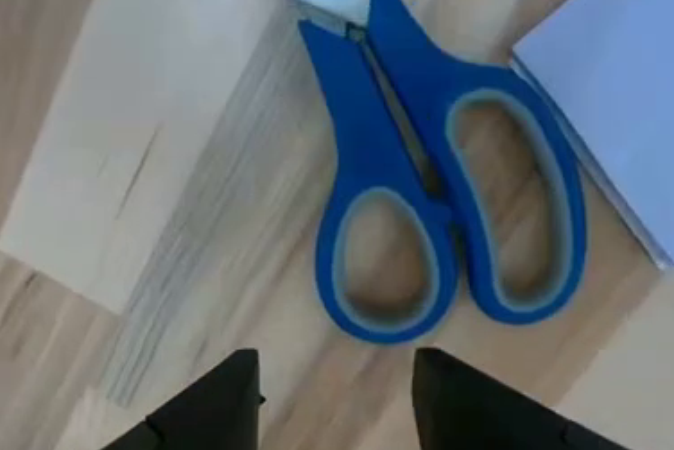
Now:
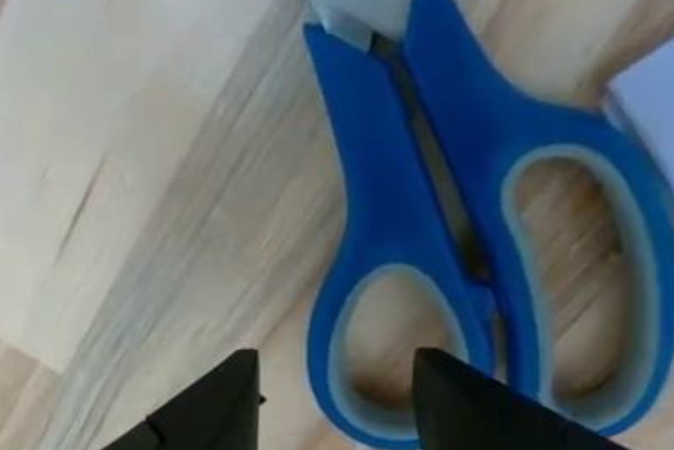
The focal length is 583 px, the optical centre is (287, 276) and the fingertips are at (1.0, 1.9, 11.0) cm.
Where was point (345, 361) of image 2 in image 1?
[345, 273]
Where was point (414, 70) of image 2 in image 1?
[377, 47]
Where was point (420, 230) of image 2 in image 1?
[392, 164]
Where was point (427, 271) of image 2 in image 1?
[401, 193]
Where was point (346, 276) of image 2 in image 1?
[341, 203]
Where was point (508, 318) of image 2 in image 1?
[462, 224]
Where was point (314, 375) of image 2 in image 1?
[323, 289]
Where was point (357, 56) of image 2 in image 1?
[337, 40]
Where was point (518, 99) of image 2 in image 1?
[451, 60]
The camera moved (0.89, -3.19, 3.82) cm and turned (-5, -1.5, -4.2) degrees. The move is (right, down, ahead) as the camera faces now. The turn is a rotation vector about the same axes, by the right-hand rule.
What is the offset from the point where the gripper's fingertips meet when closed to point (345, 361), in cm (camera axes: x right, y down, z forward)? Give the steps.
Same point in image 1: (345, 273)
Lens distortion: small
Corrected for the turn = (345, 273) rotated by (5, 1.5, 4.2) degrees = (363, 227)
Shift in y = 227 - 361 = -134 px
Pixels from centre = 227 - 276 = -49 px
Depth = (focal length * move down - pixels from centre * move ahead) / shift = (583 * (-3.19) - (-49) * 3.82) / (-134) = (-1859.77 - (-187.18)) / (-134) = -1672.59 / (-134) = 12.5 cm
Right of the camera = (x - centre x) * depth / focal length = (345 - 287) * 12.5 / 583 = 1.2 cm
Down from the camera = (y - centre y) * depth / focal length = (361 - 276) * 12.5 / 583 = 1.8 cm
Offset = (right, down, depth) - fingertips = (1.2, 1.8, 12.5) - (1.0, 1.9, 11.0) = (0.2, -0.1, 1.5) cm
Would closing now pinch that exact spot? maybe
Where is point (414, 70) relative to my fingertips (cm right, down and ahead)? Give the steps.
Same point in image 1: (377, 47)
Lens distortion: small
Corrected for the turn = (377, 47) rotated by (5, 1.5, 4.2) degrees = (416, -7)
Shift in y = -7 - 70 = -77 px
Pixels from centre = -7 - 276 = -283 px
Depth = (focal length * move down - pixels from centre * move ahead) / shift = (583 * (-3.19) - (-283) * 3.82) / (-77) = (-1859.77 - (-1081.06)) / (-77) = -778.71 / (-77) = 10.1 cm
Right of the camera = (x - centre x) * depth / focal length = (414 - 287) * 10.1 / 583 = 2.2 cm
Down from the camera = (y - centre y) * depth / focal length = (70 - 276) * 10.1 / 583 = -3.6 cm
Offset = (right, down, depth) - fingertips = (2.2, -3.6, 10.1) - (1.0, 1.9, 11.0) = (1.2, -5.5, -0.9) cm
Would closing now pinch that exact spot? no
